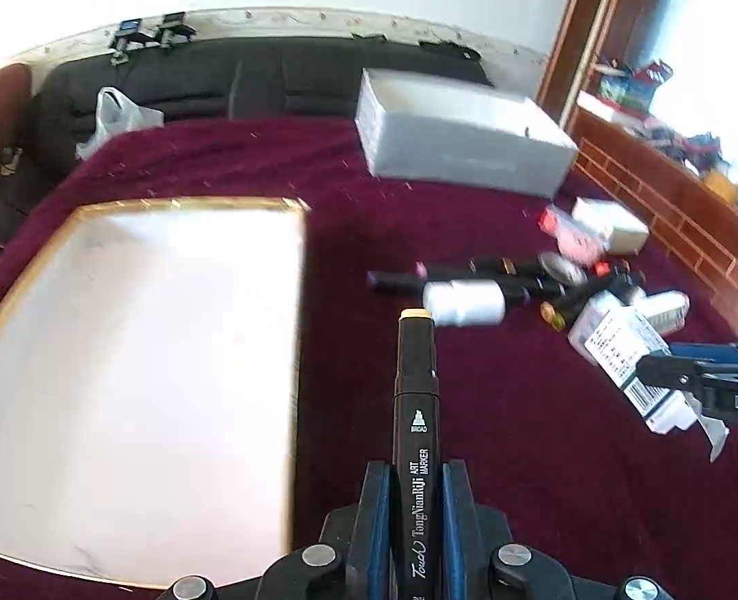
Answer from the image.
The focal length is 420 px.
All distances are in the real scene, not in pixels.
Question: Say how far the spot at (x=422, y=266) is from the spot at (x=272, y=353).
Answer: That's roughly 16.4 centimeters.

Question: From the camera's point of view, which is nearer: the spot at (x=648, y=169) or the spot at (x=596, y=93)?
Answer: That would be the spot at (x=648, y=169).

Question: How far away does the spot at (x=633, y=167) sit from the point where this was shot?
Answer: I'd estimate 107.7 centimeters.

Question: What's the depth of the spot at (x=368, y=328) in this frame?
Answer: It's roughly 32.1 centimeters from the lens.

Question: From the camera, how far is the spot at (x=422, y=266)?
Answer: 37.9 centimeters from the camera.

